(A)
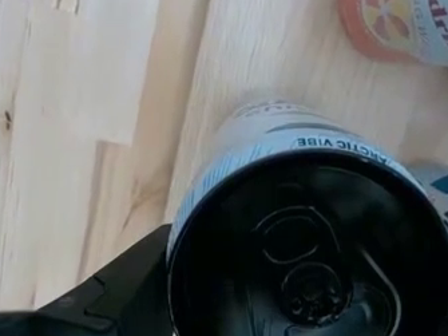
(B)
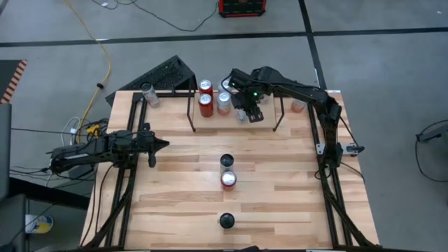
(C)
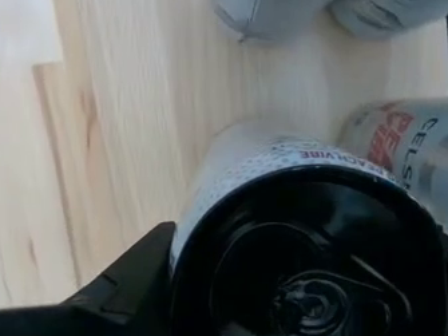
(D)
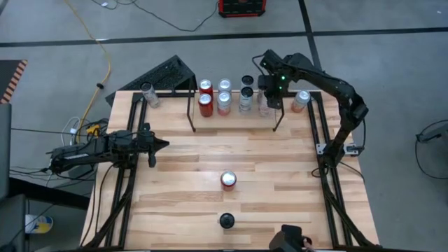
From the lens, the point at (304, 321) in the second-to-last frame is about 81 mm away.
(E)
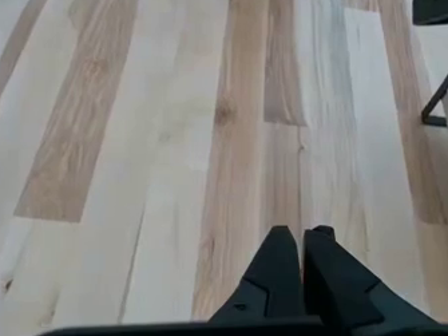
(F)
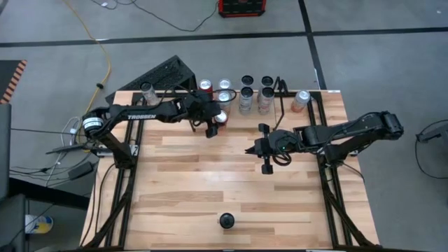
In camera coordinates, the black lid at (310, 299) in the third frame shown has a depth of 81 mm.
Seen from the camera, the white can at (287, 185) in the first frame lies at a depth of 84 mm.
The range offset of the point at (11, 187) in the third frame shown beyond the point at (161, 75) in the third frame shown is 52 mm.
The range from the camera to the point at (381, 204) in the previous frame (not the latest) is 351 mm.
